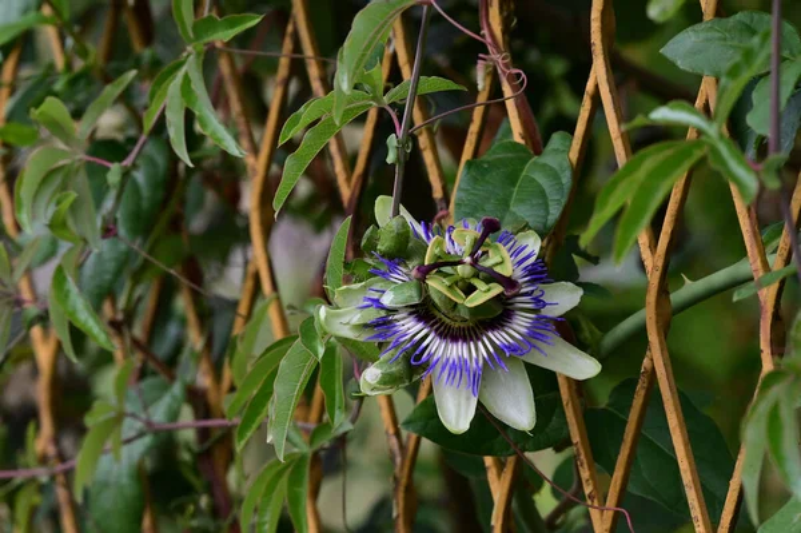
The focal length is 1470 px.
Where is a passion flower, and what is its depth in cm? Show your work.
Position in the image: (462, 321)
Edges: (337, 291), (598, 364)
Span in the image = sqrt((598 - 337)^2 + (364 - 291)^2) = 271 px
Actual span: about 7.8 cm
Depth = focal length * actual span / span in the image = 1470 * 7.8 / 271 = 42.3 cm
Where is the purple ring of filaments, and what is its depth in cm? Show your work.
Position in the image: (466, 335)
Edges: (370, 326), (554, 303)
Span in the image = sqrt((554 - 370)^2 + (326 - 303)^2) = 185 px
Actual span: about 5.3 cm
Depth = focal length * actual span / span in the image = 1470 * 5.3 / 185 = 42.1 cm
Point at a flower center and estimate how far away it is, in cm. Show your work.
Position in the image: (469, 266)
Edges: (415, 267), (511, 267)
Span in the image = 511 - 415 = 96 px
Actual span: about 2.7 cm
Depth = focal length * actual span / span in the image = 1470 * 2.7 / 96 = 41.3 cm
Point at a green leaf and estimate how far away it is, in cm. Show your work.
Position in the image: (487, 432)
Edges: (403, 428), (564, 416)
Span in the image = sqrt((564 - 403)^2 + (428 - 416)^2) = 161 px
Actual span: about 5.0 cm
Depth = focal length * actual span / span in the image = 1470 * 5.0 / 161 = 45.7 cm
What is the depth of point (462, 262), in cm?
40.4
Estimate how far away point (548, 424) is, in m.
0.468
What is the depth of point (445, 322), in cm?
42.1
